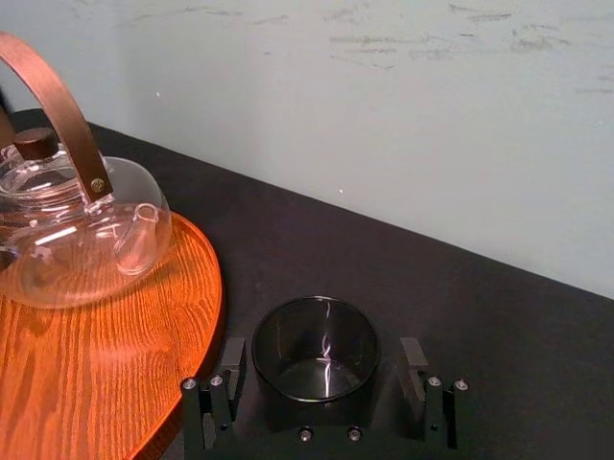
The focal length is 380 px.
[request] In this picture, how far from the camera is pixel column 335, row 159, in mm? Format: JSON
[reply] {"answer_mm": 395}
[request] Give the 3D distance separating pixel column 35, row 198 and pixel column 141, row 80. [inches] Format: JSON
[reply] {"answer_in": 13.1}
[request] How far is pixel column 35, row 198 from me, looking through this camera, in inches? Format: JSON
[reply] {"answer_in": 10.3}
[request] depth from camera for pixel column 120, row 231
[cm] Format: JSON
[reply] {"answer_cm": 27.6}
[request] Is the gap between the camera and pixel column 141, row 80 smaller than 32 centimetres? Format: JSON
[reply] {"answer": false}
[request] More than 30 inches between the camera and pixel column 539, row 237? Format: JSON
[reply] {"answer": false}
